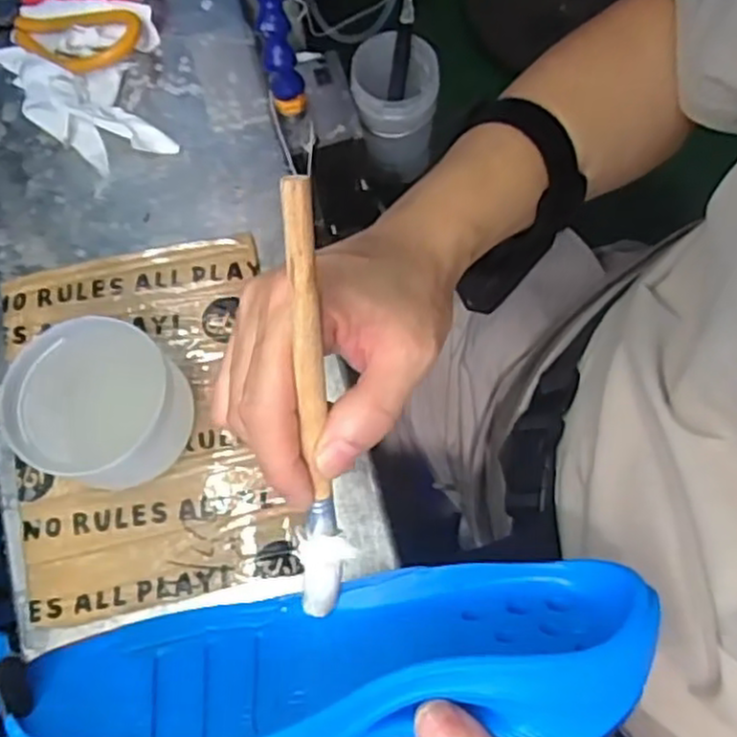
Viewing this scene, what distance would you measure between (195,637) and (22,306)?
29.9 centimetres

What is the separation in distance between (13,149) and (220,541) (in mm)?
338

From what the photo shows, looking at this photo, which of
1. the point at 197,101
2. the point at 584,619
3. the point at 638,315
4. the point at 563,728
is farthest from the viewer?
the point at 197,101

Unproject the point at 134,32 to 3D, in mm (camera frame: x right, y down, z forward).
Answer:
(-178, -256, 556)

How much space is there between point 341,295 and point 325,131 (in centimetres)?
40.1

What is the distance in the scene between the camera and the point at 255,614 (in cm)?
31.5

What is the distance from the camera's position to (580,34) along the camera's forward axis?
38.1cm

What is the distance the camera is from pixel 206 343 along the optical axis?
0.49 m

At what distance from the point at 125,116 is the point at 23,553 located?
12.51 inches

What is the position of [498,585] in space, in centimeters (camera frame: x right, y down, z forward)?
(5.6, 9.4, 31.6)

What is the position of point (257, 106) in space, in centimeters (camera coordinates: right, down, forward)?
(-8.3, -19.7, 55.0)

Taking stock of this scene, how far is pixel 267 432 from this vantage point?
10.51 inches

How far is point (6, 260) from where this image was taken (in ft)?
1.72

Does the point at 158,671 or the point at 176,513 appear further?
the point at 176,513

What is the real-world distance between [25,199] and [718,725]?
1.779 ft

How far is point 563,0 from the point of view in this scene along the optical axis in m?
1.56

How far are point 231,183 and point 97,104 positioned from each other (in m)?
0.12

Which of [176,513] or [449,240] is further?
[176,513]

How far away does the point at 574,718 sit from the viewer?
0.26 metres

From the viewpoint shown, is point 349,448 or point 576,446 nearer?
point 349,448

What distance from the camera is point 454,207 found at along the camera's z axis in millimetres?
327

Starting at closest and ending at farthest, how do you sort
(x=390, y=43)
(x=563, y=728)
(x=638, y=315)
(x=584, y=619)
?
1. (x=563, y=728)
2. (x=584, y=619)
3. (x=638, y=315)
4. (x=390, y=43)

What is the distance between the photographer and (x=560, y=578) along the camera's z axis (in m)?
0.32
